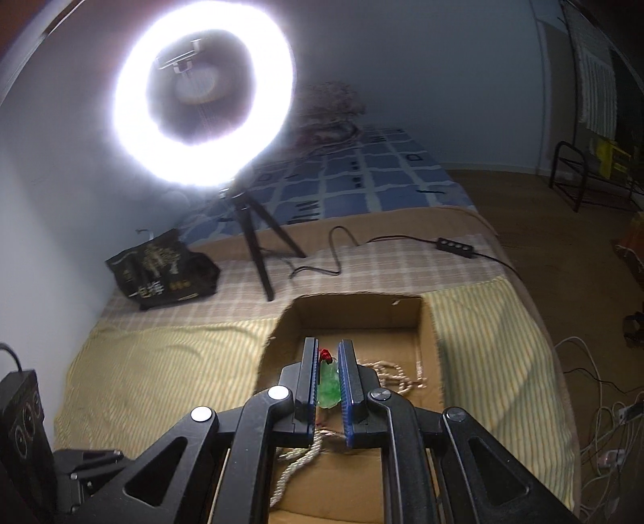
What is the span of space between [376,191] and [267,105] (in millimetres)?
456

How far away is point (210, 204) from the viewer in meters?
0.864

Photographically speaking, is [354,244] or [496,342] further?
[354,244]

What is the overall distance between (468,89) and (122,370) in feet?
6.484

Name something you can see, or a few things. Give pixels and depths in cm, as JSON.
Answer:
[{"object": "green pendant", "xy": [329, 389], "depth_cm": 11.3}]

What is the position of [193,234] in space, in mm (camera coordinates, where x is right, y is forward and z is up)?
(-410, 693, 141)

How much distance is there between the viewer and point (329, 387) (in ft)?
0.370

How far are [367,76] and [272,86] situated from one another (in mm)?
1294

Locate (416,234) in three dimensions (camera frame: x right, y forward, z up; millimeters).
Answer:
(178, 450, 86)

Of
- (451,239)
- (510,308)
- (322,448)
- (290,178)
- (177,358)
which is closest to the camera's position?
(322,448)

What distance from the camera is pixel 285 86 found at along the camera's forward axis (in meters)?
0.222

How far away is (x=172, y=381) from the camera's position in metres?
0.316

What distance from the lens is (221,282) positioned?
18.39 inches

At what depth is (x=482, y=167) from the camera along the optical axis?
1.355 metres

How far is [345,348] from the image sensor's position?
11.2cm

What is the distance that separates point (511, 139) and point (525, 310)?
169.8 cm

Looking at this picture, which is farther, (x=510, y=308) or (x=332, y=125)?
(x=332, y=125)

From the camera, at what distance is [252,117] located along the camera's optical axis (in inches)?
9.87
